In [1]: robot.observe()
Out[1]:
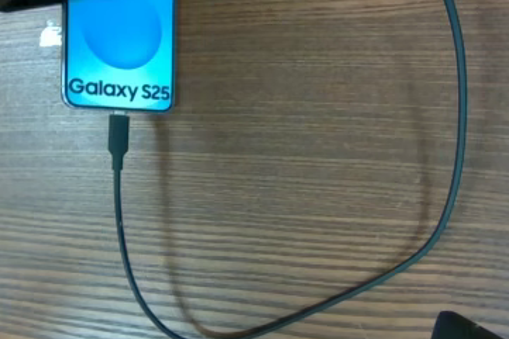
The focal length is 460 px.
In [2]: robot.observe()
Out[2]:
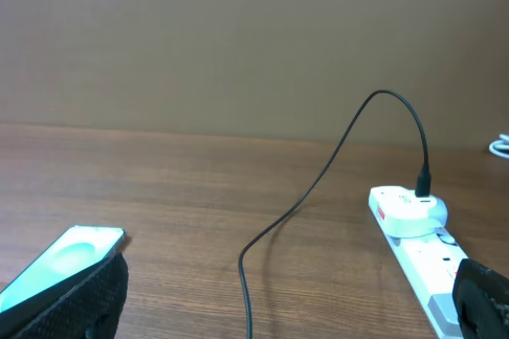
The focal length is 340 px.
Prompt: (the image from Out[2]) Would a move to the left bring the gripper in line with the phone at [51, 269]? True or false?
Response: true

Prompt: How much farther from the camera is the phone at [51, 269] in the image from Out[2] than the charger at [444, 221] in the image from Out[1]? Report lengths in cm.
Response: 7cm

